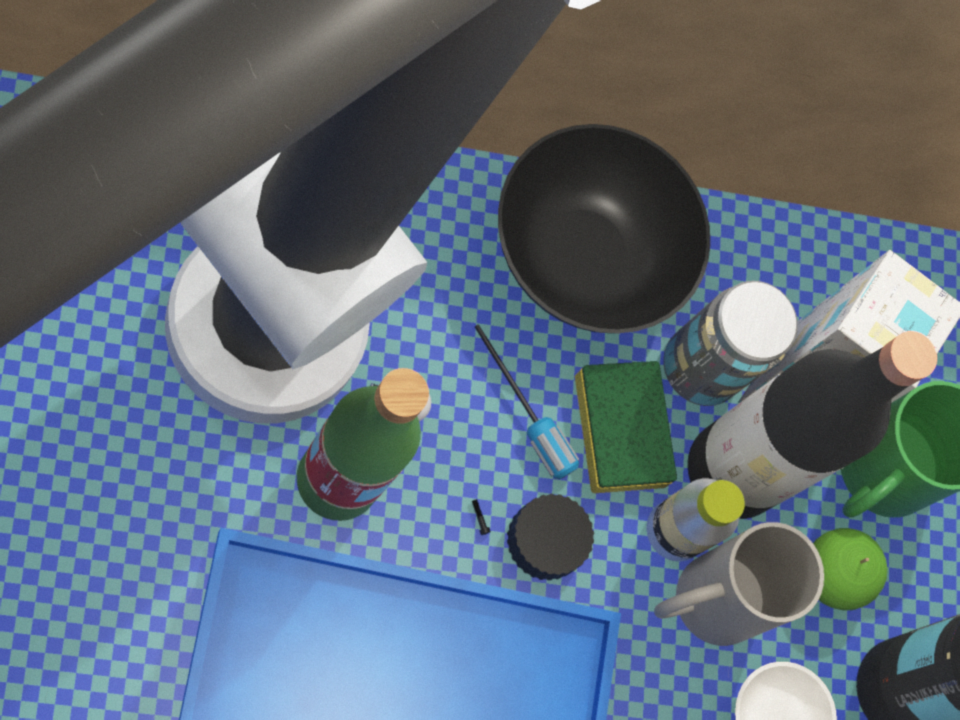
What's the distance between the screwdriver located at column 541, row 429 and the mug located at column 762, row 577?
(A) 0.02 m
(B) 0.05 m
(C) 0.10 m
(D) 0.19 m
(D) 0.19 m
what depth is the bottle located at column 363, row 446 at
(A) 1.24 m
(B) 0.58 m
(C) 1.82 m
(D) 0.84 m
(A) 1.24 m
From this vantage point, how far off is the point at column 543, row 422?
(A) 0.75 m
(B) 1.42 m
(B) 1.42 m
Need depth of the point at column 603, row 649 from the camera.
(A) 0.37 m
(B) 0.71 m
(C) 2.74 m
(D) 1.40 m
(D) 1.40 m
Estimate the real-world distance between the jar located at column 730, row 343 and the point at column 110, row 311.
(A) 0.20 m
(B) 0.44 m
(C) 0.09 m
(B) 0.44 m
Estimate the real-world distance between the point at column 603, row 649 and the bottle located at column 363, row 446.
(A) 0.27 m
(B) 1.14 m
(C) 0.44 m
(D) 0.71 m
(A) 0.27 m
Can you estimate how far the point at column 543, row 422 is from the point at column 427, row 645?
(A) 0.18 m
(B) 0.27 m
(A) 0.18 m
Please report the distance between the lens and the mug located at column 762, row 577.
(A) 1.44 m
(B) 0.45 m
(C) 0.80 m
(A) 1.44 m
